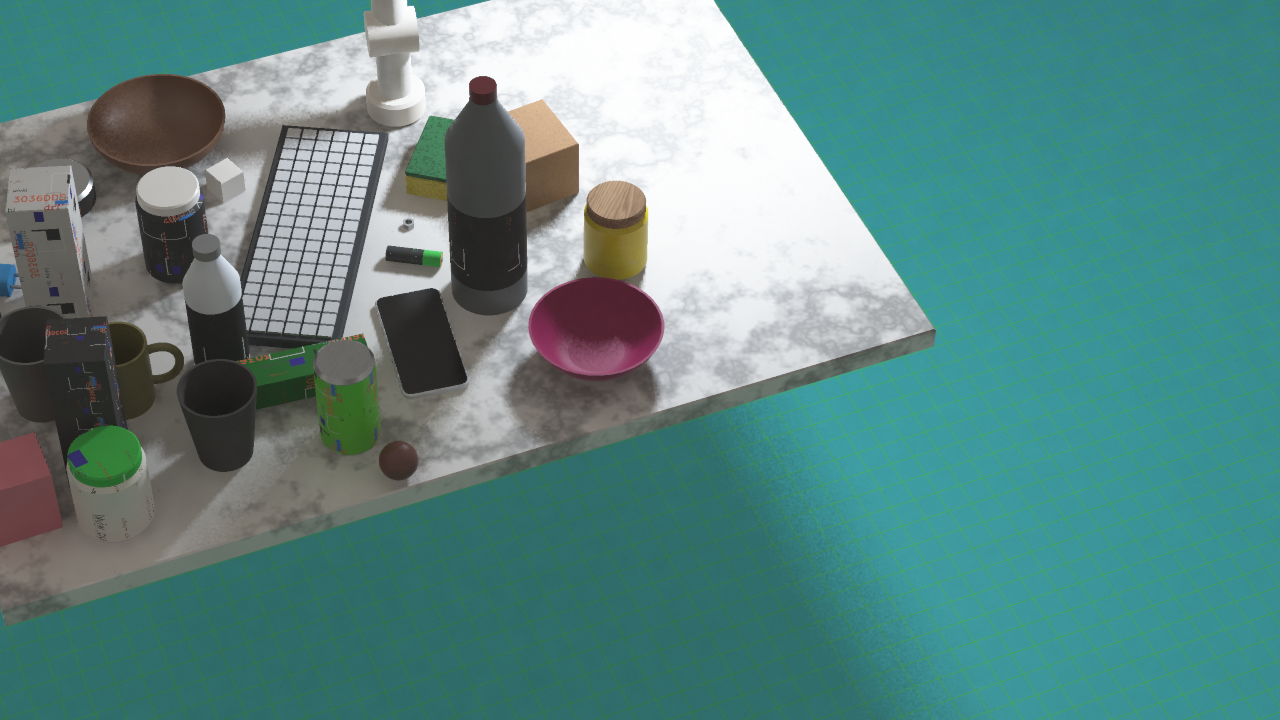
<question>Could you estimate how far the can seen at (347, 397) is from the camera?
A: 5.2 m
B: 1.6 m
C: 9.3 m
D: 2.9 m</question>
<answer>D</answer>
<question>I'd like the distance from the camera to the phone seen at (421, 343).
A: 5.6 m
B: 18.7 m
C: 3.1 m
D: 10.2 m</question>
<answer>C</answer>
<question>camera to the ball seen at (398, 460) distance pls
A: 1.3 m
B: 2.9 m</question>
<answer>B</answer>
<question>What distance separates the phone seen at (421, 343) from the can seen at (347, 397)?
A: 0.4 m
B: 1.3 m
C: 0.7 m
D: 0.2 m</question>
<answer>D</answer>
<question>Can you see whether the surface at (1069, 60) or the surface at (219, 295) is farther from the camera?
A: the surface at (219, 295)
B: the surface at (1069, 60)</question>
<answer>B</answer>
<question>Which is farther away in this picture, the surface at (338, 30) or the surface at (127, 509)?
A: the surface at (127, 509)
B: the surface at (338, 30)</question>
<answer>B</answer>
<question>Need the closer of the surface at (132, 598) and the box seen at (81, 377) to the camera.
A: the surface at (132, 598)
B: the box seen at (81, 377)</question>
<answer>B</answer>
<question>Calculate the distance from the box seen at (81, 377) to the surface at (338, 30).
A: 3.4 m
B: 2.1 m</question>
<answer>B</answer>
